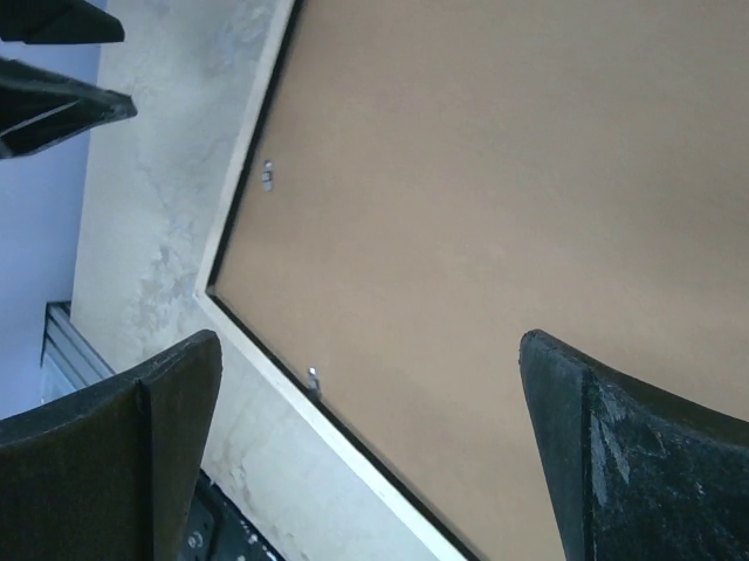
| the brown backing board @ (568,168) left-right relation to gripper | Right. |
| tool tip to the brown backing board @ (568,168) along axis | 11.2 cm. |
